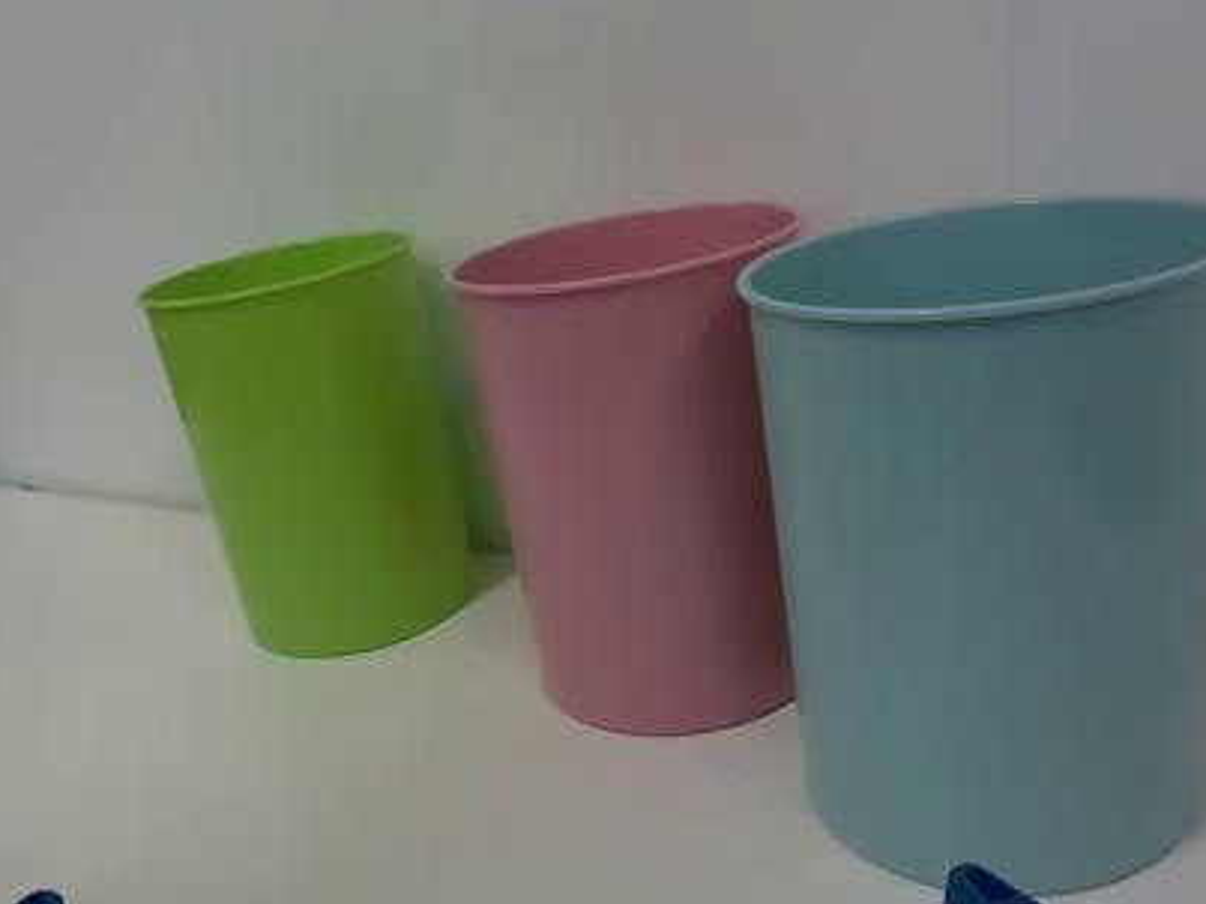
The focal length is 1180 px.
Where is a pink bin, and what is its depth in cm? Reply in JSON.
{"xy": [623, 414], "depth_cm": 50.1}
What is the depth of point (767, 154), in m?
0.579
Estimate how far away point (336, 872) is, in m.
0.522
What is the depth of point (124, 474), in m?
1.061
